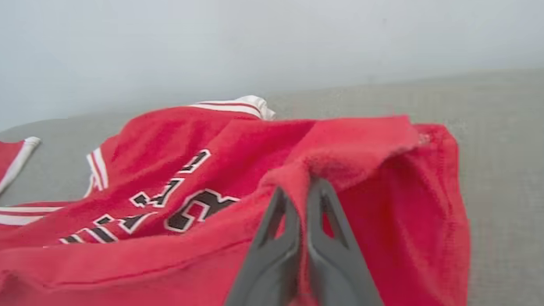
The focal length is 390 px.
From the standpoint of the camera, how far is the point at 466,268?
225 mm

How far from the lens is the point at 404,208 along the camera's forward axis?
0.826ft

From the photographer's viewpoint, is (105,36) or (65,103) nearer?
(105,36)

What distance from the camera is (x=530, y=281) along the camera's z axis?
21.3 centimetres

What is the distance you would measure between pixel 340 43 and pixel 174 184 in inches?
13.19

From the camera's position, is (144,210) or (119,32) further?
(119,32)

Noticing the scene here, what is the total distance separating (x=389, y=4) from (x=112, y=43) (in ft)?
1.409

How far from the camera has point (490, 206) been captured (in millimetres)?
253

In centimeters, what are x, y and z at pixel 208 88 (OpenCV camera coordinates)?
(-10.5, -10.8, 65.6)

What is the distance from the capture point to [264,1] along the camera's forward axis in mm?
515

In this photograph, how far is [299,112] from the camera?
0.417 meters

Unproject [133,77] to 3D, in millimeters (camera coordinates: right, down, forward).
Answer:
(-232, -128, 678)

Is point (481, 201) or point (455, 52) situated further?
point (455, 52)

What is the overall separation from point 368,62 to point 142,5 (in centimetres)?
33.2

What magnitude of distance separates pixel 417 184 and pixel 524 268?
83 millimetres

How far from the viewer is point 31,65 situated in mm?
718

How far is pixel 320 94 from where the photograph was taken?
0.431m

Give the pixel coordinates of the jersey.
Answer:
[130,243]
